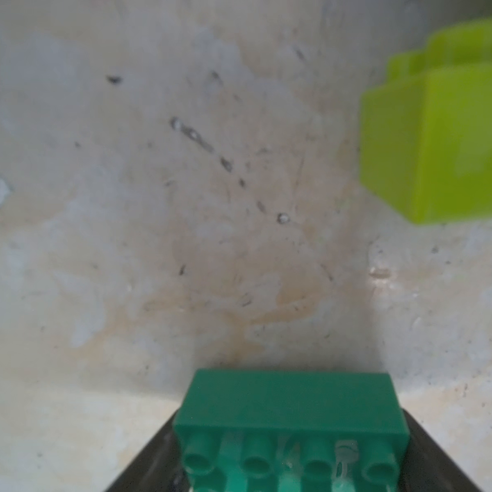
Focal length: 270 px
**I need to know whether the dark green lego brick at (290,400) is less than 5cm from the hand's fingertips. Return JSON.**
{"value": true}

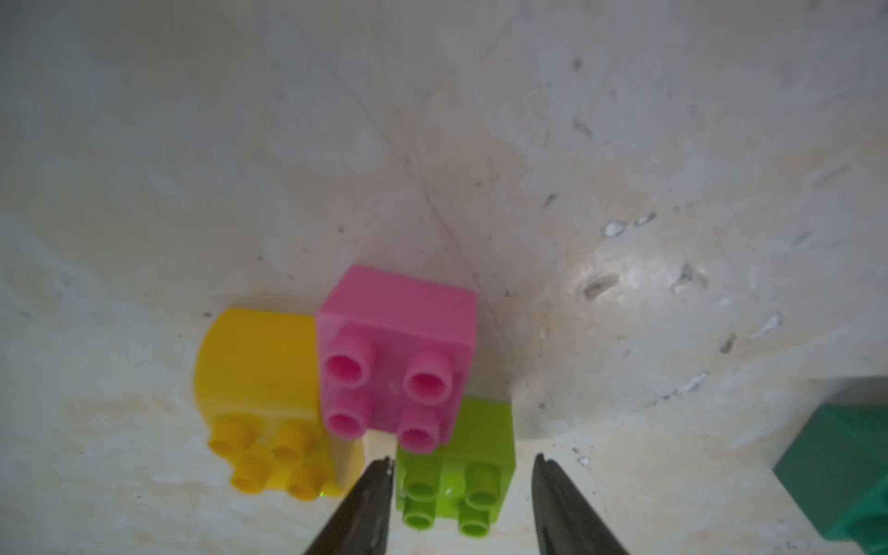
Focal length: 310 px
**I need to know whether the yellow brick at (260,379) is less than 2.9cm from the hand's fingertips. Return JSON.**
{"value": false}

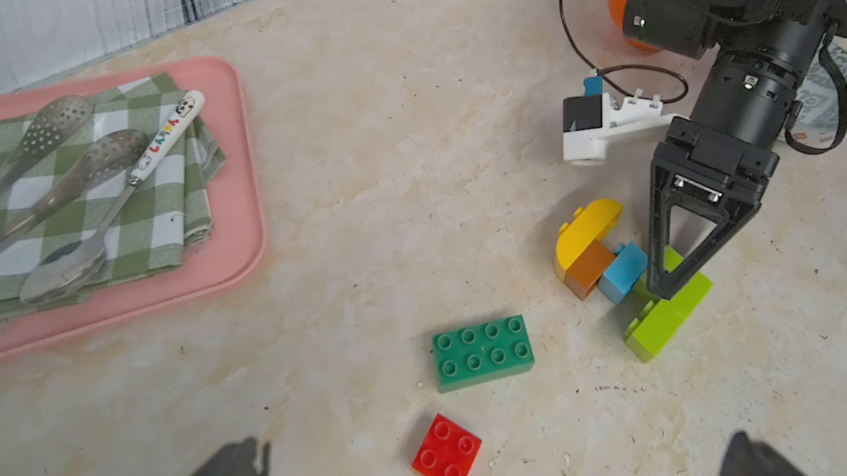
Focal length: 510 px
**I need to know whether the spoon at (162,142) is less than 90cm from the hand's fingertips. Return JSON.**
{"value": true}

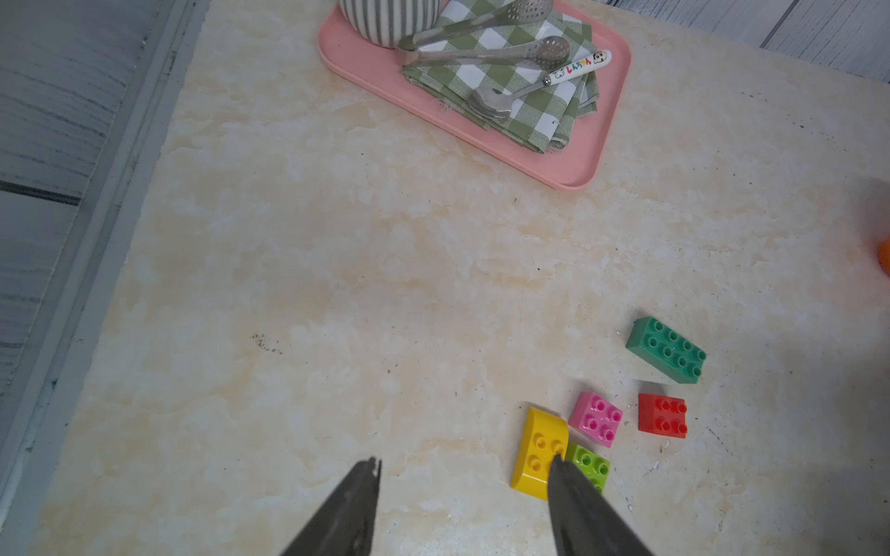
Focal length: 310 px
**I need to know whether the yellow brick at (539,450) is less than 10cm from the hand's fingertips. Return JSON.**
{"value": false}

